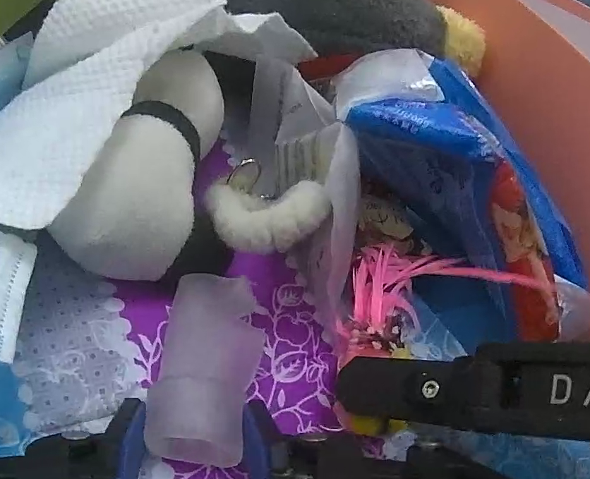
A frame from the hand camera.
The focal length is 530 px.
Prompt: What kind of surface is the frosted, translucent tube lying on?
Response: A purple surface with white floral patterns

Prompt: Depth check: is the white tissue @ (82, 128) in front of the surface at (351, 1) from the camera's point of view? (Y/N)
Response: Y.

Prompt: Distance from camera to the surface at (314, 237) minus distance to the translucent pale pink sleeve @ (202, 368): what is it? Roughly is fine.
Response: 36 mm.

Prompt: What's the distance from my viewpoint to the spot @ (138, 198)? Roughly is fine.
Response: 169 mm.

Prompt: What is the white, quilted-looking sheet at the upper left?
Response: A tissue or paper towel

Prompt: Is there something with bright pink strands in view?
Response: Yes, there is

